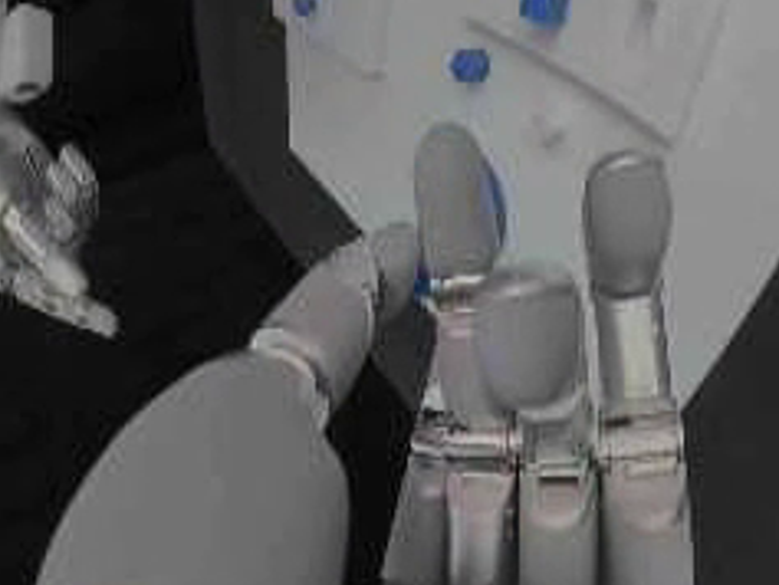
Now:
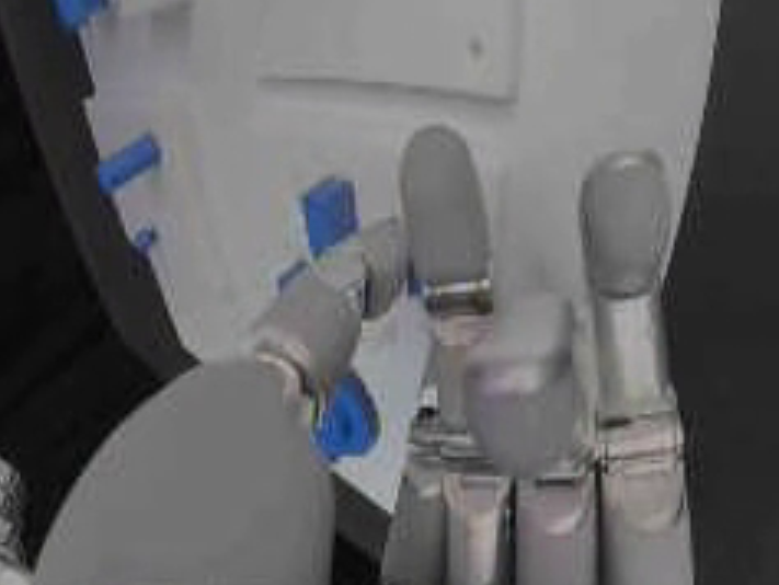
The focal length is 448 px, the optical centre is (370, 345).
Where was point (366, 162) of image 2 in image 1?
out of view
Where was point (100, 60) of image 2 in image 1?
out of view
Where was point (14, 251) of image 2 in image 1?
[122, 38]
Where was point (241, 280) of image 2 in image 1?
[398, 63]
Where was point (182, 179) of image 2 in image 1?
out of view
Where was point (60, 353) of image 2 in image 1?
[139, 153]
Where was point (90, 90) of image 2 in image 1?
out of view
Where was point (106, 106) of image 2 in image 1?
out of view
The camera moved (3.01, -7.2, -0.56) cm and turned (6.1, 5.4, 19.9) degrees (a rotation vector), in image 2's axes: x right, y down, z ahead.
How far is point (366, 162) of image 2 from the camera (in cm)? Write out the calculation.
Same point in image 1: out of view, so can't triangulate
Estimated depth ~ 15.0 cm
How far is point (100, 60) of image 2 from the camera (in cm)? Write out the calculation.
Same point in image 1: out of view, so can't triangulate
Estimated depth ~ 26.0 cm
